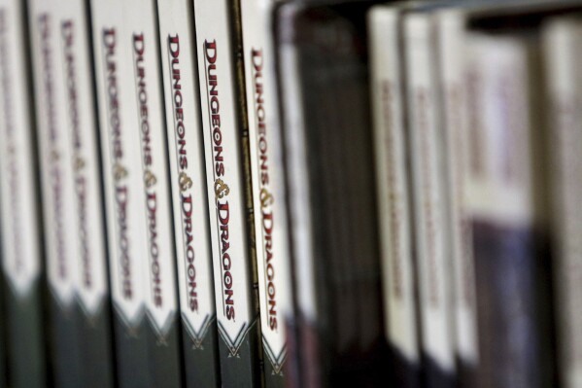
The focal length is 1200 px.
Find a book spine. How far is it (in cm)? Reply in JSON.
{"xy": [394, 193], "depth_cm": 49.4}
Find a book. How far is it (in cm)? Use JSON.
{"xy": [457, 189], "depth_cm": 46.8}
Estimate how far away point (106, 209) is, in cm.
65.3
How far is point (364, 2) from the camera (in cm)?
49.3
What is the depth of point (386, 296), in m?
0.507
